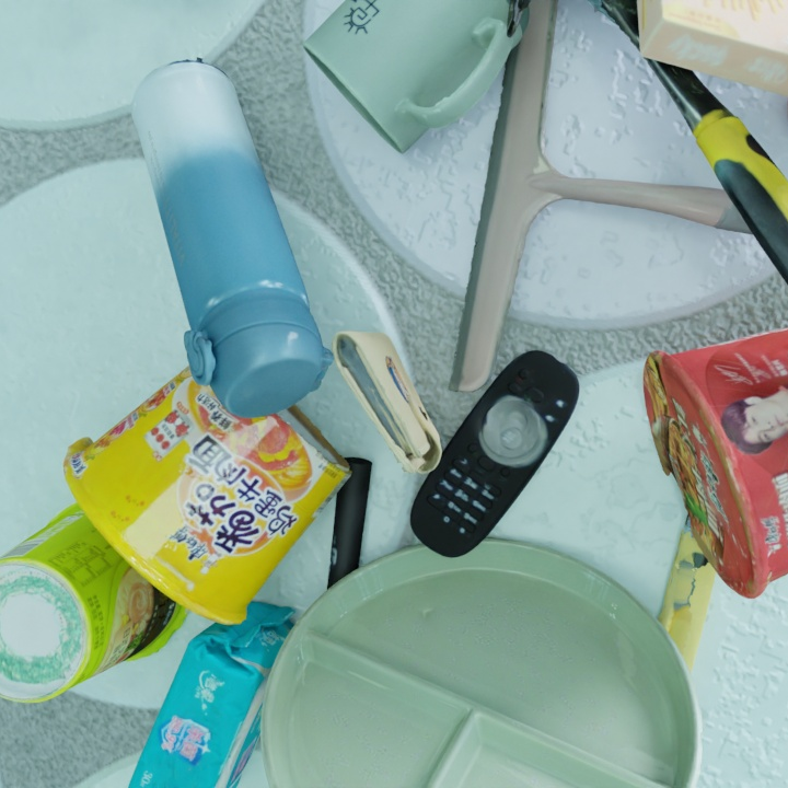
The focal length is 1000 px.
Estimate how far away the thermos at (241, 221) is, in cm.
54.2
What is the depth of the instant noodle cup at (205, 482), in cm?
57.7
